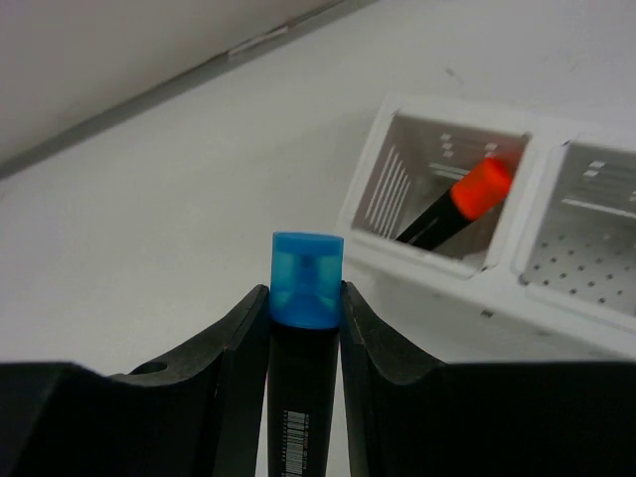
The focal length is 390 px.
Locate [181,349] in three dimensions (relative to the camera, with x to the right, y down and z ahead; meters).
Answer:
(-0.031, 0.024, 0.087)

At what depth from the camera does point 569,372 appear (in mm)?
33

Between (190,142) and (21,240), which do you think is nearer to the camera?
(190,142)

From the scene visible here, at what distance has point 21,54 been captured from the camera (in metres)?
0.439

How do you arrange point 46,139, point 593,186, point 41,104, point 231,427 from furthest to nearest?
point 46,139 > point 41,104 > point 593,186 > point 231,427

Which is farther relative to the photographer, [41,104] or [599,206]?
[41,104]

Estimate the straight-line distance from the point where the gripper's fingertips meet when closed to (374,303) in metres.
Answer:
0.201

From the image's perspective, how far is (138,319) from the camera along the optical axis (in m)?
0.428

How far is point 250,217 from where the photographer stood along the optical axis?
40.6 cm

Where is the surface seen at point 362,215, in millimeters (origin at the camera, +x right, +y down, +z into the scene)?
(25, -16, 235)

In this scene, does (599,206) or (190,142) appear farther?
(190,142)

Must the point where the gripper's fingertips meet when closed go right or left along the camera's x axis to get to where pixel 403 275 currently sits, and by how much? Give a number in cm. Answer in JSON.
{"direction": "right", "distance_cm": 4.9}

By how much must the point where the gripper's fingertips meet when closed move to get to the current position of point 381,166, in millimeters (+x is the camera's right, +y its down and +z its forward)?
(42, -64, 86)

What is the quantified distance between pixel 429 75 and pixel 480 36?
0.186 feet

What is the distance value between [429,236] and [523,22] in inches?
9.62

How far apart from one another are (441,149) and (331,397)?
6.40 inches

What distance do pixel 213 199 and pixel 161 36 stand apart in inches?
8.16

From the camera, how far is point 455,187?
9.32 inches

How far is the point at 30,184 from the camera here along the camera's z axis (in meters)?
0.562

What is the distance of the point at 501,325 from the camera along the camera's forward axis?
0.300 metres

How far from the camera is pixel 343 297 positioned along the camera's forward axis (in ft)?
0.416

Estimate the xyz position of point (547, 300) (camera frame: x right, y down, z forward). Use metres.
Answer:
(0.105, 0.027, 0.180)

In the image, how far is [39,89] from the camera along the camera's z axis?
0.488 m

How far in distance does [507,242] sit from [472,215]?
0.149 feet

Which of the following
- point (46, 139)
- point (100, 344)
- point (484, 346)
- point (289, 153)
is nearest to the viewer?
point (484, 346)

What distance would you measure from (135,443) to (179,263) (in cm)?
40.4

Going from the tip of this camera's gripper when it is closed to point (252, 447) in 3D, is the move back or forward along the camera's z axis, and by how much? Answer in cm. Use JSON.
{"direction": "back", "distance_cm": 5.3}
